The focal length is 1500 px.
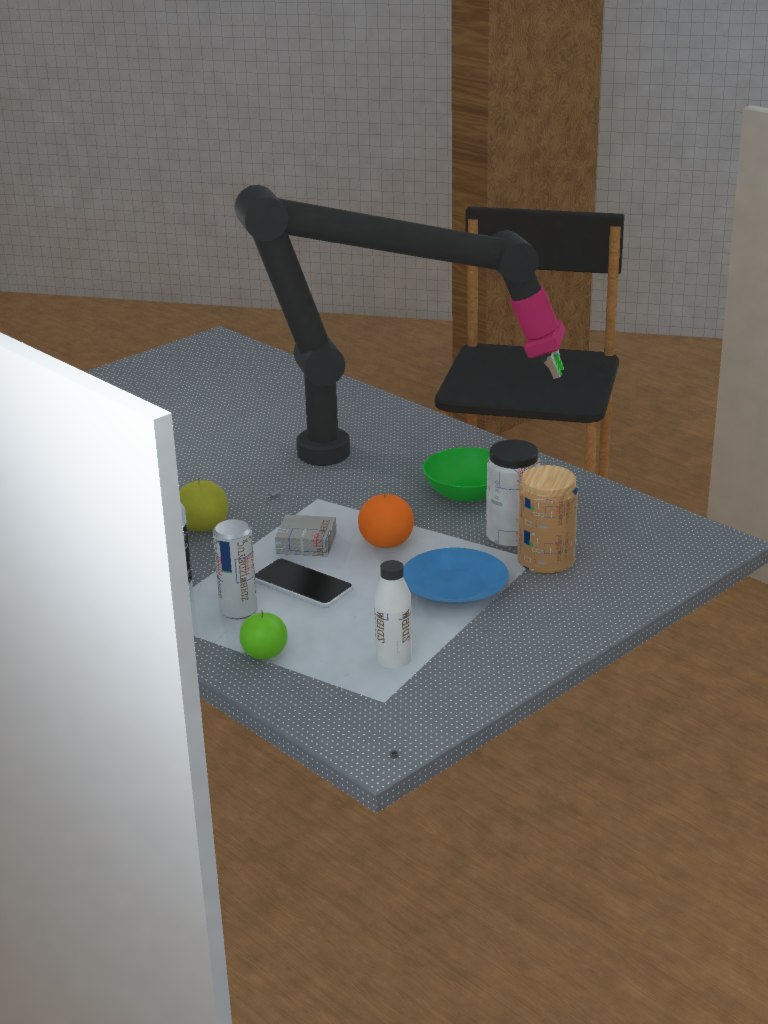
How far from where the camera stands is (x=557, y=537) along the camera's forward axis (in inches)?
84.44

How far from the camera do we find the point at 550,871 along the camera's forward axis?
2.961 m

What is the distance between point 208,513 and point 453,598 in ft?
1.359

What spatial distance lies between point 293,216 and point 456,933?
1372 mm

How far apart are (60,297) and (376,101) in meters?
1.539

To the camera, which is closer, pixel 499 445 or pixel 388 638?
pixel 388 638

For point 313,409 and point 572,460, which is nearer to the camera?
point 313,409

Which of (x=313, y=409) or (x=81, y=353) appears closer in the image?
(x=313, y=409)

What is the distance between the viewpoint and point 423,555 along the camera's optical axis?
219.9 centimetres

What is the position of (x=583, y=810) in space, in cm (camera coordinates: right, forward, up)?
(41.5, 312.1, -62.1)

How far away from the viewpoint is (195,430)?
264.7 centimetres

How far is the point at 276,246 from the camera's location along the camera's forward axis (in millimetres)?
2328

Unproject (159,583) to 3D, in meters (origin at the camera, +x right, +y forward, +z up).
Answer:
(-0.211, 1.410, -0.067)

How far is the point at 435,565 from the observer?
7.193 ft

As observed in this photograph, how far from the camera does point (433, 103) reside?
207.47 inches

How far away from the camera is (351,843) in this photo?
3.048 meters

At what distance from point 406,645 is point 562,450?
2740 millimetres
